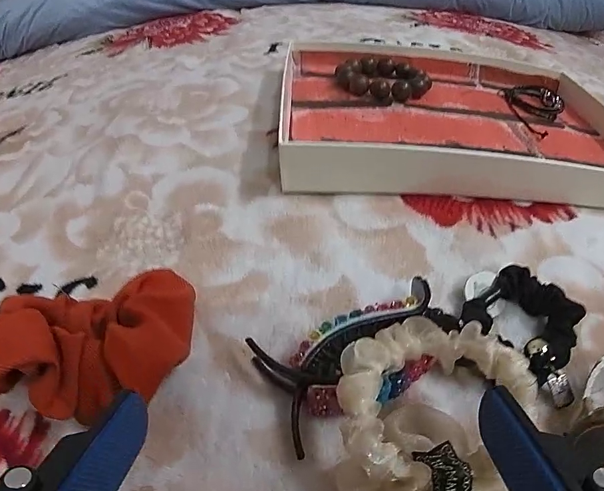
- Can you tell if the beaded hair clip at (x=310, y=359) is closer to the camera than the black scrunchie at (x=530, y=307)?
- yes
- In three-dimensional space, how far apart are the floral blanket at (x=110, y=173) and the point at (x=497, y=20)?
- Roughly 867 millimeters in a straight line.
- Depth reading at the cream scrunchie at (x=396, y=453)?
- Depth: 109 millimeters.
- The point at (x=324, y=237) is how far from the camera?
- The depth is 223 millimeters.
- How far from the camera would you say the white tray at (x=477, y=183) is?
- Around 239 millimeters.
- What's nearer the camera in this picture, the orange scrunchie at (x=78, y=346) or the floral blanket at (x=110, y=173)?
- The orange scrunchie is closest.
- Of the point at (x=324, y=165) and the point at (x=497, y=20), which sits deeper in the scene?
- The farther one is the point at (x=497, y=20).
